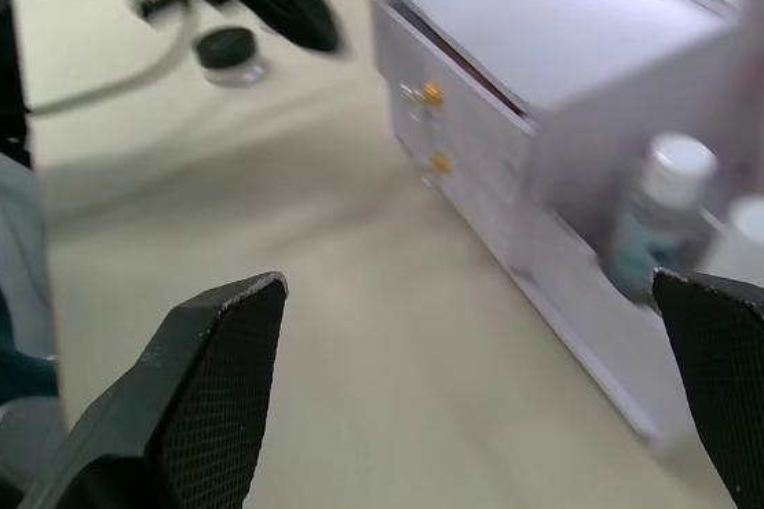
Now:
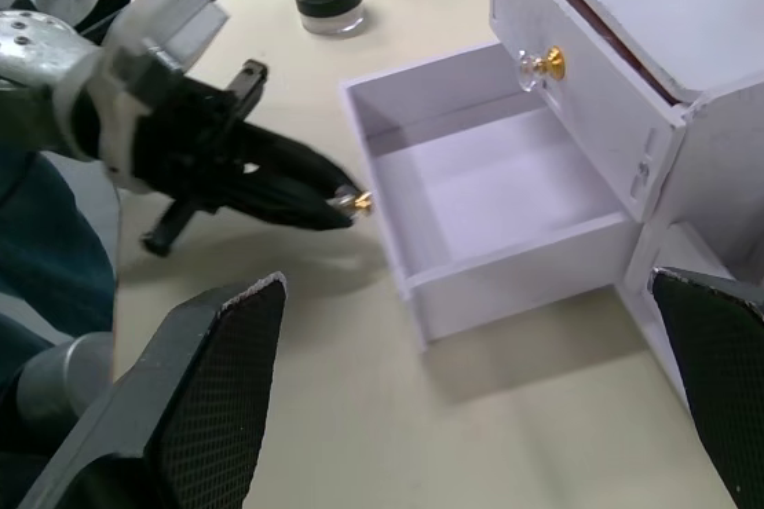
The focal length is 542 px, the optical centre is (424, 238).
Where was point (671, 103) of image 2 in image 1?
[520, 115]
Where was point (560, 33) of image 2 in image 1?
[434, 70]
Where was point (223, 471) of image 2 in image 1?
on the gripper
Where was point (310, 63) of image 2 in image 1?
[216, 113]
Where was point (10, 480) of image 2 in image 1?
out of view
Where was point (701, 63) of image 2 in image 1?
[538, 85]
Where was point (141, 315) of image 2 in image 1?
[84, 361]
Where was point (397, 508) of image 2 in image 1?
[351, 482]
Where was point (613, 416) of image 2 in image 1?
[519, 374]
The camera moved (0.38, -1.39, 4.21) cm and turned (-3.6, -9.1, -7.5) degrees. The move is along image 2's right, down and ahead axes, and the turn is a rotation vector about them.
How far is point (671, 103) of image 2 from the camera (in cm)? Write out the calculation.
Same point in image 1: (520, 115)
Lens distortion: small
Corrected for the turn = (520, 115) rotated by (3.6, 9.1, 7.5) degrees = (633, 93)
Shift in x = 633 - 671 = -38 px
Pixels from centre = 633 - 424 = 209 px
Depth = (focal length · move right - pixels from centre · move ahead) / shift = (542 · 0.38 - 209 · 4.21) / (-38) = (205.96 - 879.89) / (-38) = -673.93 / (-38) = 17.7 cm
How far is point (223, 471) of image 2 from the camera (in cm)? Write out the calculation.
Same point in image 1: it moves with the camera, so can't triangulate
Estimated depth ≈ 7.1 cm
